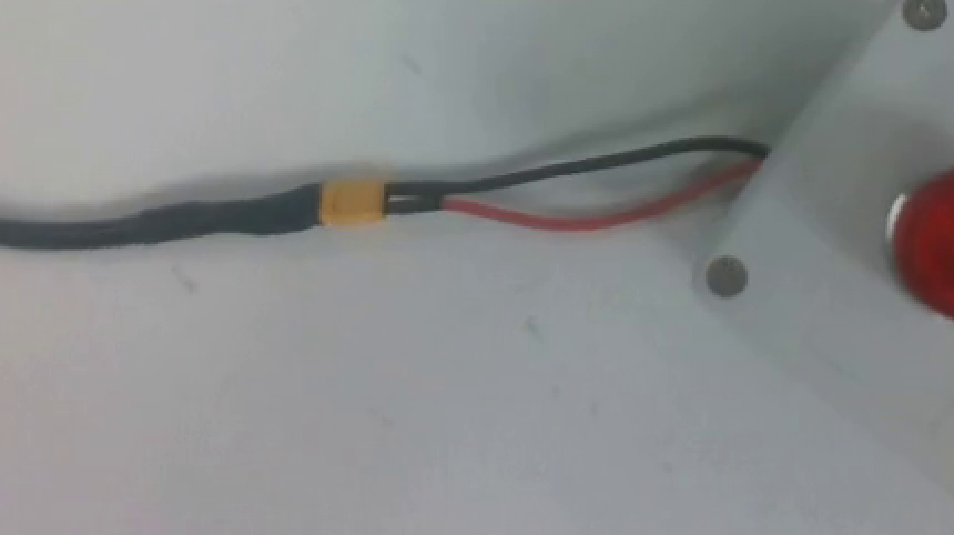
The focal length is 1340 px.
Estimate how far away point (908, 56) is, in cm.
23.2
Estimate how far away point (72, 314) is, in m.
0.333
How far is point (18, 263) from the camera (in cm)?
33.6
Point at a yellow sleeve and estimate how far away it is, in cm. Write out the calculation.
Location: (351, 203)
Opposite edges: (320, 203), (384, 203)
Apparent size = 384 - 320 = 64 px
Physical size ≈ 1.5 cm
Distance = focal length * physical size / apparent size = 1340 * 1.5 / 64 = 31.4 cm
